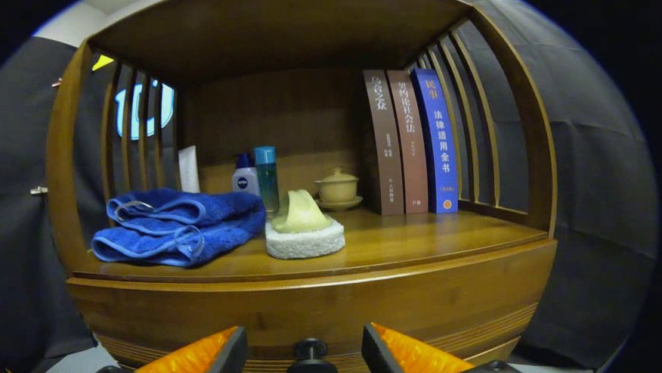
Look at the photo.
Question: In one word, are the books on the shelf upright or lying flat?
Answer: Upright

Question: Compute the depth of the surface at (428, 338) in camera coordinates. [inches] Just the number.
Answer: 6.3

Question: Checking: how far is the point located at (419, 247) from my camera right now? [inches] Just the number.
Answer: 8.2

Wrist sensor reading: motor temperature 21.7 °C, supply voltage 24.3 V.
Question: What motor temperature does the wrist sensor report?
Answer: 21.7 °C

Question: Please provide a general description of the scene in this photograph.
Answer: The photograph shows a wooden shelf unit with slatted sides, viewed through a wide-angle lens, with the orange-padded jaws of a gripper at the lower edge. Various items rest on the shelf, including blue fabric, bottles, a lidded vessel, a pale yellow object on a whitish block, and three thick books. Dark fabric hangs in the background.

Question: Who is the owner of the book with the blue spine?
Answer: The photograph does not indicate who owns that book.

